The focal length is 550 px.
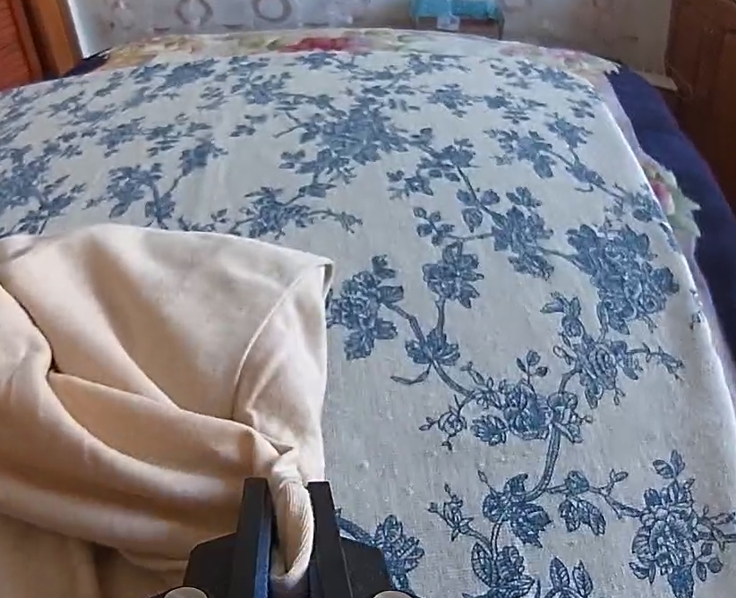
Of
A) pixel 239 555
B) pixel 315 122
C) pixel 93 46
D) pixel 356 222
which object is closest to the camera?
pixel 239 555

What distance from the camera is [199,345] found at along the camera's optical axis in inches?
5.88

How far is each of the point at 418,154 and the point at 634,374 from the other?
16.6 centimetres

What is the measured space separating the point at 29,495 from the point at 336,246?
0.152 m

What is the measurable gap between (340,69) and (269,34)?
1160 millimetres

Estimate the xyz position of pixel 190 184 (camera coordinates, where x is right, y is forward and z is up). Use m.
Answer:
(-0.090, 0.272, 0.060)

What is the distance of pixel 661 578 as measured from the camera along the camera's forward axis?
0.121m

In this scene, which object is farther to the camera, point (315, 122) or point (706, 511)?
point (315, 122)

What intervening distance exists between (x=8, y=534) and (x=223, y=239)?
12.0 cm

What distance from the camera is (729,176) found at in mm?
1411

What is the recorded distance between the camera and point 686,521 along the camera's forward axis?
0.133 m

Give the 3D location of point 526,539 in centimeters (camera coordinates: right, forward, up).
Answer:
(4.5, 13.4, -6.2)

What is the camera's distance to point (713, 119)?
1.494 metres

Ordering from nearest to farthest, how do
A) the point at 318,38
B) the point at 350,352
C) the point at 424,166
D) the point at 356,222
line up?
the point at 350,352 → the point at 356,222 → the point at 424,166 → the point at 318,38

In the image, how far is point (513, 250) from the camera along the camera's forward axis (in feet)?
0.743

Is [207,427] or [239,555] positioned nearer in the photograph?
[239,555]

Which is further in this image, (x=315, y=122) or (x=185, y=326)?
(x=315, y=122)

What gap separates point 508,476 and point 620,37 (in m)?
2.159

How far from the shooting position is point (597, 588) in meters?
0.121

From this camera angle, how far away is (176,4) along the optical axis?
1.922 meters

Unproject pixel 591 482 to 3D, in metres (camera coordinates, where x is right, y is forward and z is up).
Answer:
(0.067, 0.146, -0.051)

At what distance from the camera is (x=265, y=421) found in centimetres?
13.5

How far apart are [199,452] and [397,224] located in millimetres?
148
